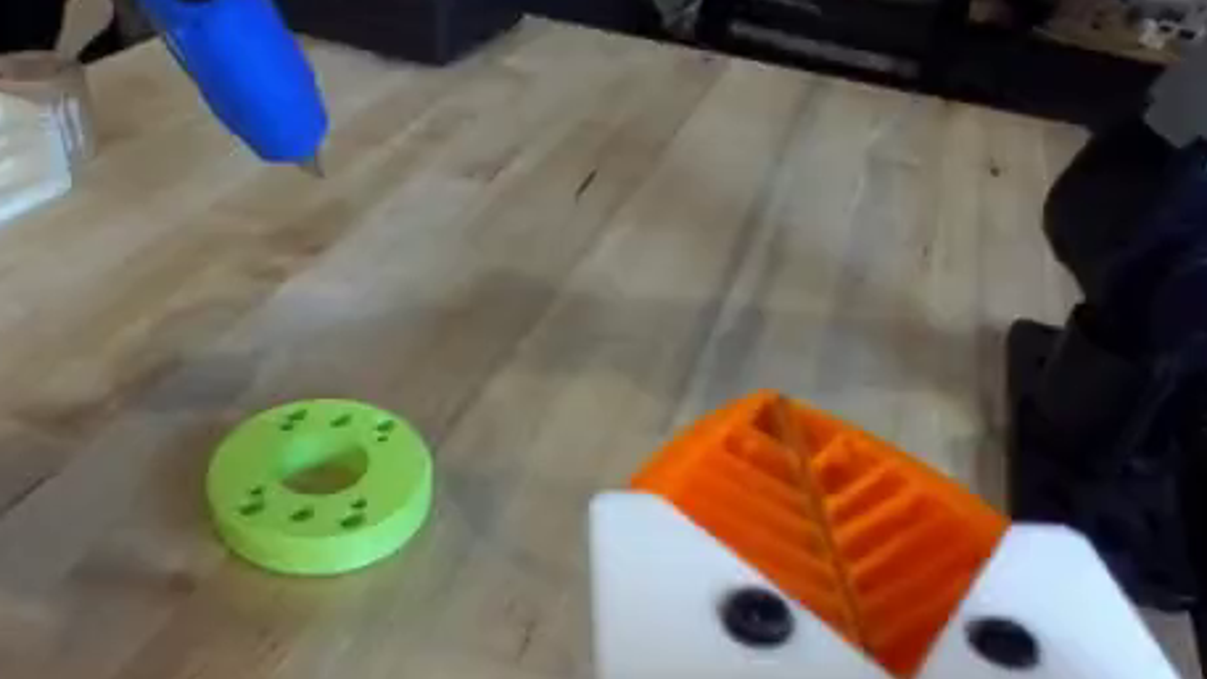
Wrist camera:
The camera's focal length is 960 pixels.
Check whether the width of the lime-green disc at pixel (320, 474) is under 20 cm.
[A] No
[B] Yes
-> [B]
